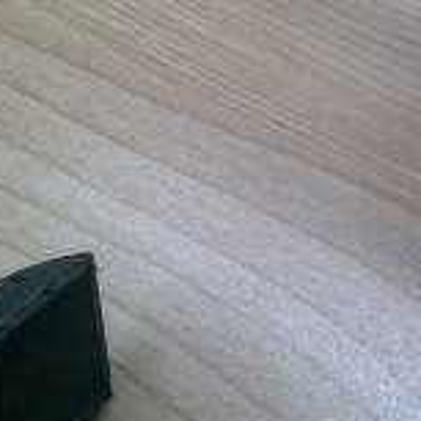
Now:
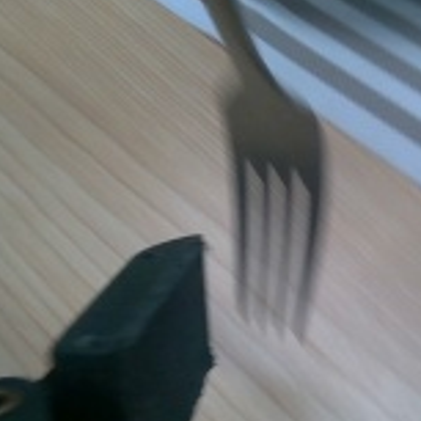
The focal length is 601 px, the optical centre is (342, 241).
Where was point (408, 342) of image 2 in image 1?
[93, 27]
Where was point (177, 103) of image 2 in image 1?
out of view
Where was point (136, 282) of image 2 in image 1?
on the gripper
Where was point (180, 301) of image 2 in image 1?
on the gripper
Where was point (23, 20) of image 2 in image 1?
out of view
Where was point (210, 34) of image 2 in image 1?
out of view
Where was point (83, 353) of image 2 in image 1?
on the gripper
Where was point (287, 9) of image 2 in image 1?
out of view
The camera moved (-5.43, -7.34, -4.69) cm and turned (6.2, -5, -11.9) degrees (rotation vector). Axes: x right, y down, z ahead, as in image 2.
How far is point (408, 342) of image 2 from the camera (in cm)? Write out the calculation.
In image 1: (93, 27)
Lens distortion: small
With the camera's turn undone = (93, 27) rotated by (-6.2, 5, 11.9) degrees = (199, 64)
Shift in y = 64 - 342 = -278 px
Pixels from centre = 64 - 241 = -177 px
Depth = (focal length · move down - pixels from centre · move ahead) / shift = (601 · (-7.34) - (-177) · (-4.69)) / (-278) = (-4411.34 - 830.13) / (-278) = -5241.47 / (-278) = 18.9 cm
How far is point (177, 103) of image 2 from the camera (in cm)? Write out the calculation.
In image 1: out of view, so can't triangulate
Estimated depth ≈ 24.1 cm
